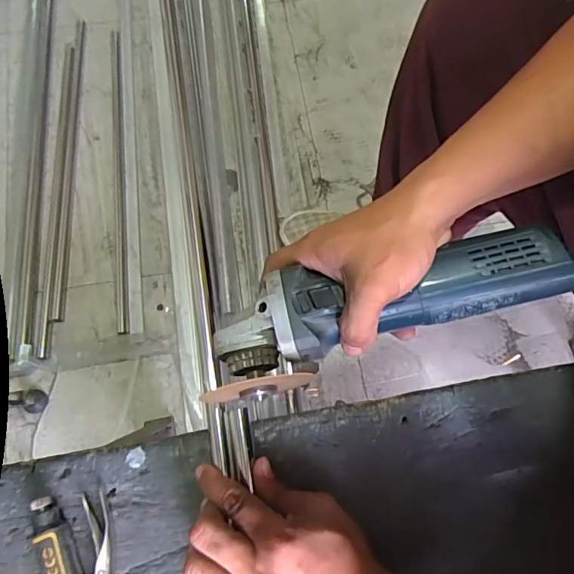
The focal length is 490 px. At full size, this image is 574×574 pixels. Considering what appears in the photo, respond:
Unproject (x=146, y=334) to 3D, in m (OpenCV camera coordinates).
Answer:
(-0.239, 0.080, 0.834)

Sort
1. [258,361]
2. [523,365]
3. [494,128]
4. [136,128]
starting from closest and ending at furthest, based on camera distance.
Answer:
[494,128]
[258,361]
[523,365]
[136,128]

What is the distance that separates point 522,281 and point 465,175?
0.306ft

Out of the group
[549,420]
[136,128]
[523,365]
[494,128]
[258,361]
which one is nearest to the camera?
[494,128]

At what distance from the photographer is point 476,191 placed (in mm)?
336

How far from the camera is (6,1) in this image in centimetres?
103.3

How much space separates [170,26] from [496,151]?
91.5 centimetres

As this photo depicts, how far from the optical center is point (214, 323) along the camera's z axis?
85.5 centimetres

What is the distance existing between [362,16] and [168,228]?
2.073 ft

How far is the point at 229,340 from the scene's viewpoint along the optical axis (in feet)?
1.24

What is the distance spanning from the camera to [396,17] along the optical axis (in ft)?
3.46

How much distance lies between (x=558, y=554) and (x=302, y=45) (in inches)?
39.24

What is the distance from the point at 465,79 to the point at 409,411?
1.007 feet

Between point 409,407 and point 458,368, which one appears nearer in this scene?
point 409,407

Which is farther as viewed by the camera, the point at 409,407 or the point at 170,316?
the point at 170,316

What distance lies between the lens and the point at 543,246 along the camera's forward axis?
35.6 cm

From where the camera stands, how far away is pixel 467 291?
1.190ft

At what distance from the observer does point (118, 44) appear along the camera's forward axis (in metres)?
1.02

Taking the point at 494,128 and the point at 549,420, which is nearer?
the point at 494,128

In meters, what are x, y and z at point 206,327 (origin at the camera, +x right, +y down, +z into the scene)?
(-0.140, 0.070, 0.852)

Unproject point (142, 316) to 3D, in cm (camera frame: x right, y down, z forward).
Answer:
(-25.0, 5.0, 84.5)

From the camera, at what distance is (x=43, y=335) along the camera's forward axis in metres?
0.82

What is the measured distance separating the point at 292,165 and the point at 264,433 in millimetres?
644
